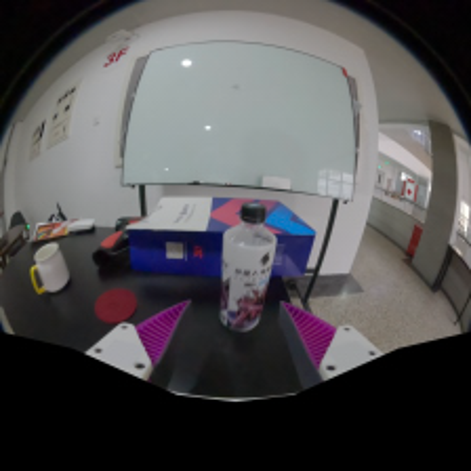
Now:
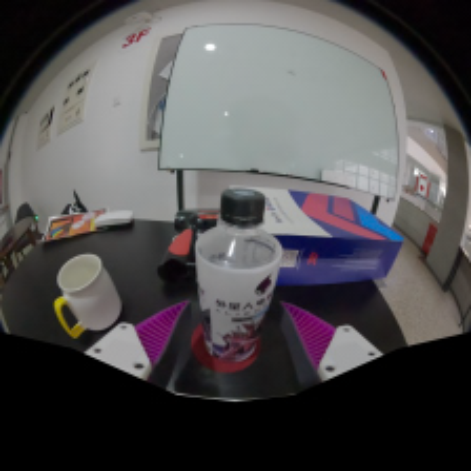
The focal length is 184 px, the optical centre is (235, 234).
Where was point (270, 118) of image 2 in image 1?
[212, 133]
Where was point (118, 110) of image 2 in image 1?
[97, 129]
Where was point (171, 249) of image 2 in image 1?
[102, 243]
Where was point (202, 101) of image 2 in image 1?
[156, 123]
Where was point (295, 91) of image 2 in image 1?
[237, 104]
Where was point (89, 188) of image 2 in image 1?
[73, 200]
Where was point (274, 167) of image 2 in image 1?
[216, 177]
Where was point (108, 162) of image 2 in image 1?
[88, 177]
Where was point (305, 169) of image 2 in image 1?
[246, 177]
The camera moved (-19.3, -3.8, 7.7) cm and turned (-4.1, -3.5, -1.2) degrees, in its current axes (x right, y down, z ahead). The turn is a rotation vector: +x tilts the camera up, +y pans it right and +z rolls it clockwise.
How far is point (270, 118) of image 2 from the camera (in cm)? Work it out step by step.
Match in image 1: (212, 133)
Lens distortion: too large to triangulate
Depth by eye: about 63.5 cm
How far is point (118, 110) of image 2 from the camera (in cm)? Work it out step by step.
Match in image 1: (97, 129)
Lens distortion: too large to triangulate
Depth by eye: about 91.1 cm
